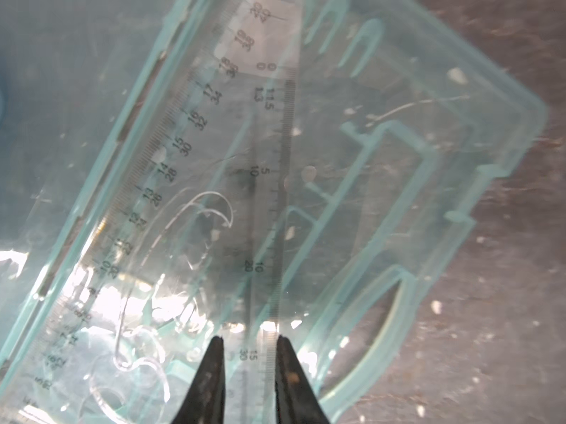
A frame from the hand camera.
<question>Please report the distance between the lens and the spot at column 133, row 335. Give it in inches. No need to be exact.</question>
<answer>~4 inches</answer>
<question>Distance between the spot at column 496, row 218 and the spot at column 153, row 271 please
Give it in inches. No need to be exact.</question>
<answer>~7 inches</answer>
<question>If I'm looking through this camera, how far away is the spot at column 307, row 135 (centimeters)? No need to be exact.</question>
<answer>~11 centimeters</answer>
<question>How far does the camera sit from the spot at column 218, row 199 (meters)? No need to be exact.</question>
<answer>~0.11 meters</answer>
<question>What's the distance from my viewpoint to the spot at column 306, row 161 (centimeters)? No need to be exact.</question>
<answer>~12 centimeters</answer>
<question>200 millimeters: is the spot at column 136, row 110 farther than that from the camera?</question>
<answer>no</answer>
